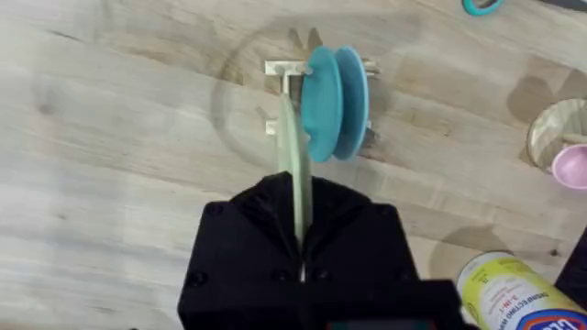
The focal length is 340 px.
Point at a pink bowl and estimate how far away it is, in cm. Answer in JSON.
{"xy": [570, 164], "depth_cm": 42.3}
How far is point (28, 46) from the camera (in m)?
0.350
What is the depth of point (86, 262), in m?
0.427
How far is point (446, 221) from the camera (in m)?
0.474
